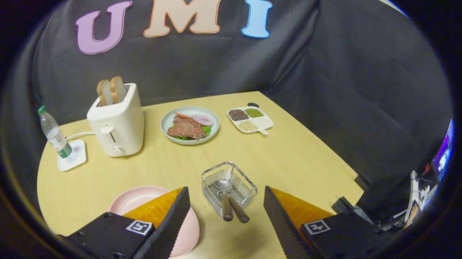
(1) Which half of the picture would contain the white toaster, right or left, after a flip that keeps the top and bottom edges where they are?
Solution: Right.
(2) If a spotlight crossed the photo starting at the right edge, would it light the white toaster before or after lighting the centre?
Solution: After.
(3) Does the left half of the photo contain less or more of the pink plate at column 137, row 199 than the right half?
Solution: More.
